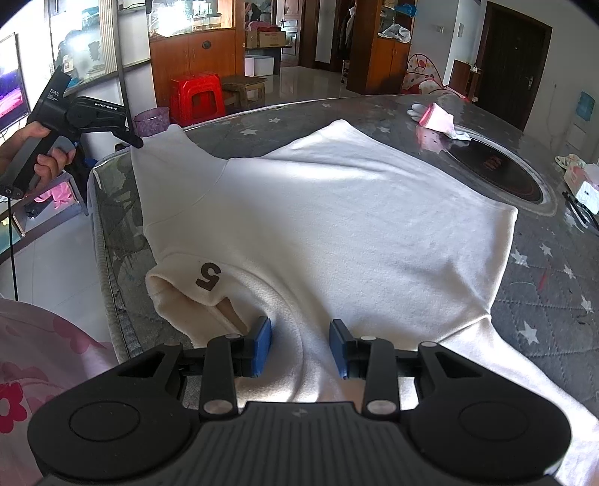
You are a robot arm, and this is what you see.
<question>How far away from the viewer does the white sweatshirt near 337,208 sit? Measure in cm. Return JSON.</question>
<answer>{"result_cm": 25.0}</answer>
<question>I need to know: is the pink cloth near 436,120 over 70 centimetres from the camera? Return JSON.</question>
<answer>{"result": false}</answer>
